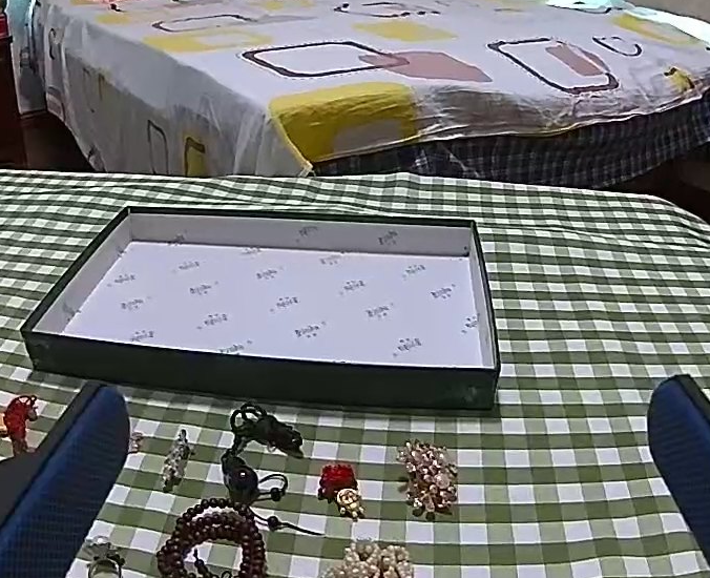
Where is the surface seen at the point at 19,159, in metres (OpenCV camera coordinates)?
(-1.283, -0.458, 2.178)

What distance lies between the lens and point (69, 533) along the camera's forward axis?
3.63 inches

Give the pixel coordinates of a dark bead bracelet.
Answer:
[213,564]

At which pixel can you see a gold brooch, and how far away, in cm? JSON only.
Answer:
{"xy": [429, 475], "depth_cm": 34.7}

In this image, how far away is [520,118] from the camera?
993mm

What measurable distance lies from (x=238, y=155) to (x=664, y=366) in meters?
0.594

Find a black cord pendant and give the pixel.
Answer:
(257,441)

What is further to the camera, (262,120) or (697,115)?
(697,115)

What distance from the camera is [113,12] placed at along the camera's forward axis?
64.12 inches

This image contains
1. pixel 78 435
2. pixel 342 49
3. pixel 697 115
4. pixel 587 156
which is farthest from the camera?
pixel 697 115

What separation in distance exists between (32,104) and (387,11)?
166.0 cm

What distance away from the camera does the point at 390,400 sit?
1.349 ft

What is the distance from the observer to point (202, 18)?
1426 mm

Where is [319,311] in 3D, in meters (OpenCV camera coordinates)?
(-0.028, 0.018, 0.506)

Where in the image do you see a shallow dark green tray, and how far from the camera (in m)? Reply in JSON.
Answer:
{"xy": [255, 378], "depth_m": 0.410}

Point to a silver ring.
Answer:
[105, 564]

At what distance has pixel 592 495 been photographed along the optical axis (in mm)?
343

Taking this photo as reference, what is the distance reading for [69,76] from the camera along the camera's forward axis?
1663 mm

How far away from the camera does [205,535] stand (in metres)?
0.322

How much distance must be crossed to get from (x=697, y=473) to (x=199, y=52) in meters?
1.070

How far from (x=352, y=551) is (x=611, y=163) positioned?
3.614ft

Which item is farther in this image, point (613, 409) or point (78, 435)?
point (613, 409)
